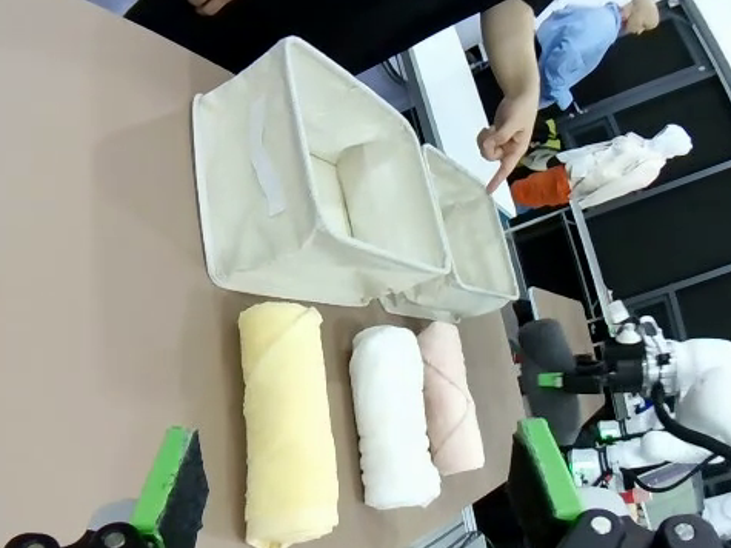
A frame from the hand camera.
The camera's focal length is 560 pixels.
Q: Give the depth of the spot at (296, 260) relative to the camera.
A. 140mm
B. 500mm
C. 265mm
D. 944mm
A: B. 500mm
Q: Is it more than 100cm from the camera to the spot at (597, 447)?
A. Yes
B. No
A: A. Yes
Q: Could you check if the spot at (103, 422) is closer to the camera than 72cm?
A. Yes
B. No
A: A. Yes
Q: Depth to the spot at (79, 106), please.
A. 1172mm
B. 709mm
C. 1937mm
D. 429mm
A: D. 429mm
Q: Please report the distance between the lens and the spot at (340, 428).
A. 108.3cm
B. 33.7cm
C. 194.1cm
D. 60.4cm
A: D. 60.4cm
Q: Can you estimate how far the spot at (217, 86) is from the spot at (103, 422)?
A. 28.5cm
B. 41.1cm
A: B. 41.1cm
